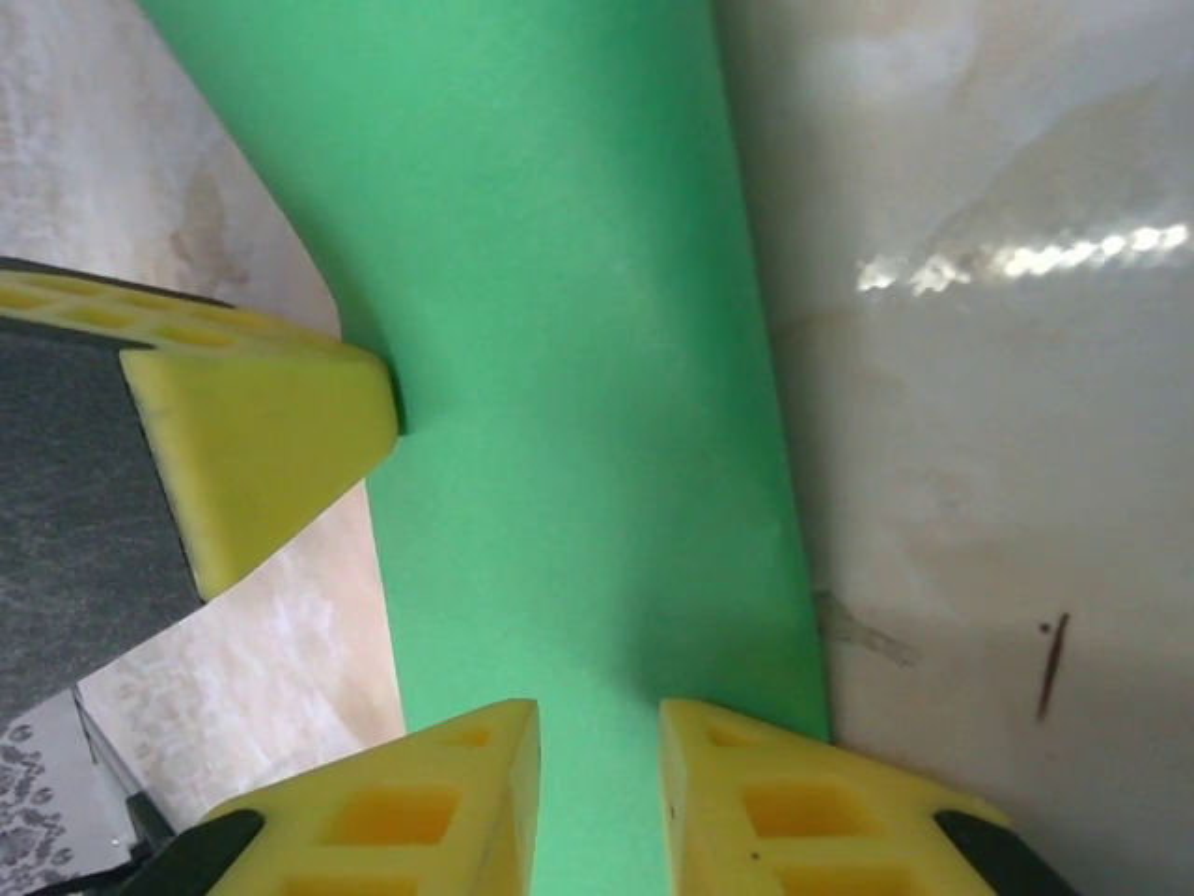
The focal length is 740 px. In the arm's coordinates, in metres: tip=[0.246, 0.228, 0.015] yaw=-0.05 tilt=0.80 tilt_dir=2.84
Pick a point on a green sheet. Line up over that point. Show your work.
Green sheet: at (504, 176)
Going straight down, the gripper lands at: (635, 711)
Offset right in the image ≈ -0.018 m
Offset up in the image ≈ 0.068 m
Image right, in the arm's axes = (cos(yaw), sin(yaw)) = (cos(-0.05), sin(-0.05)) = (0.999, -0.050)
Image up, in the arm's axes = (-sin(yaw), cos(yaw)) = (0.050, 0.999)
Move = offset right × image right + offset up × image up = -0.018 × (0.999, -0.050) + 0.068 × (0.050, 0.999) = (-0.015, 0.069) m
New position = tip + move = (0.246, 0.228) + (-0.015, 0.069) = (0.231, 0.297) m
Length of the move = √((-0.015)² + 0.069²) = 0.071 m
Lined up already (within 0.02 m)? 0.071 ≥ 0.02, so no
